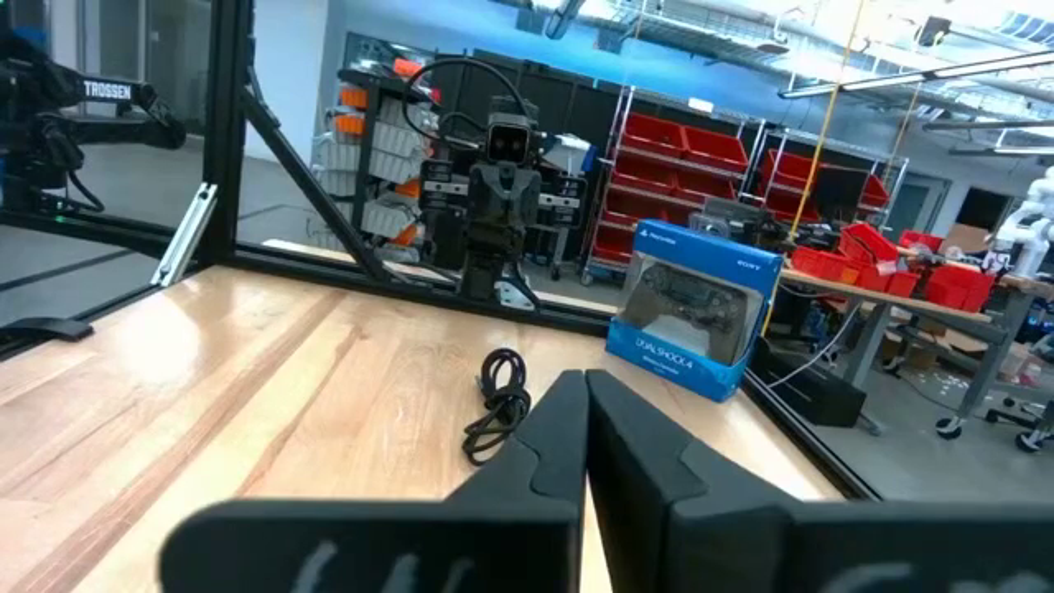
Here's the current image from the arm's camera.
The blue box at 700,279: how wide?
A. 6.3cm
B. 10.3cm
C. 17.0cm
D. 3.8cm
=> C. 17.0cm
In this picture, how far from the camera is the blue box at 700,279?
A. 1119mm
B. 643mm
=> B. 643mm
